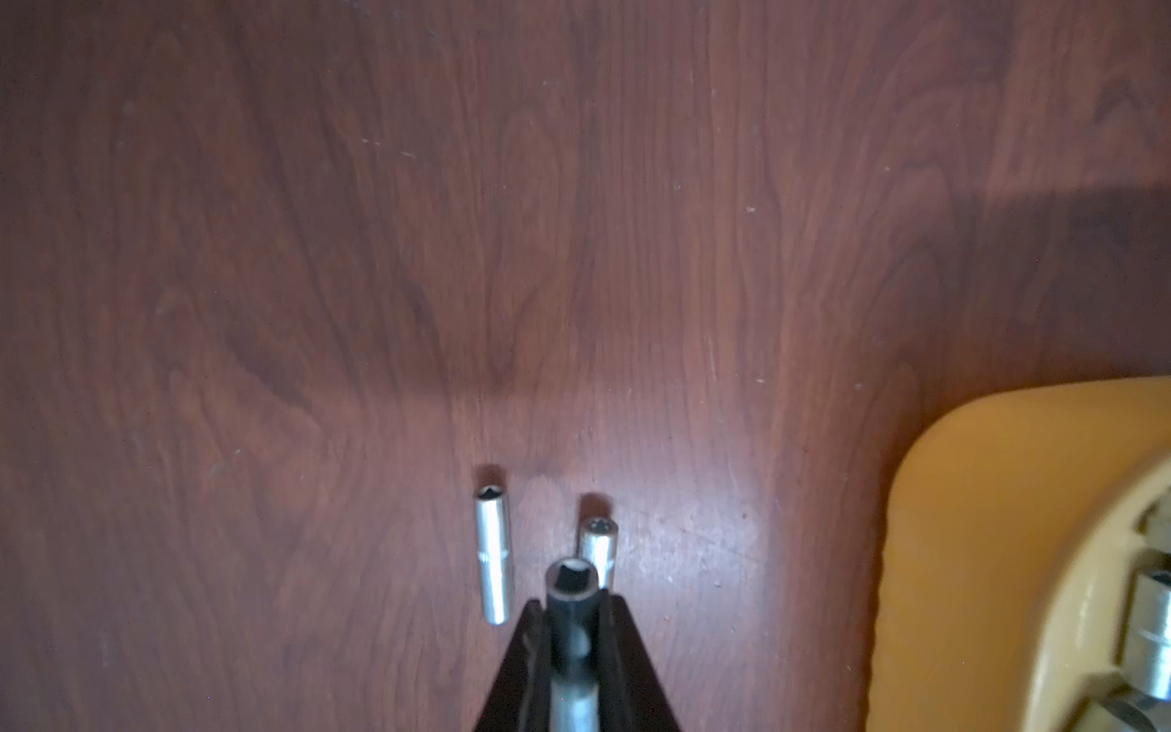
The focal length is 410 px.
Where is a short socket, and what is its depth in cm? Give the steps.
Position in the image: (494, 535)
Endpoints: (490, 485), (499, 624)
Size in the image = sqrt((499 - 490)^2 + (624 - 485)^2) = 139 px
Physical size: about 5.2 cm
Depth = focal length * physical size / size in the image = 410 * 5.2 / 139 = 15.3 cm
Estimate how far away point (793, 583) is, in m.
0.169
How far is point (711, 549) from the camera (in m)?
0.165
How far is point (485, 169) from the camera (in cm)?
13.5
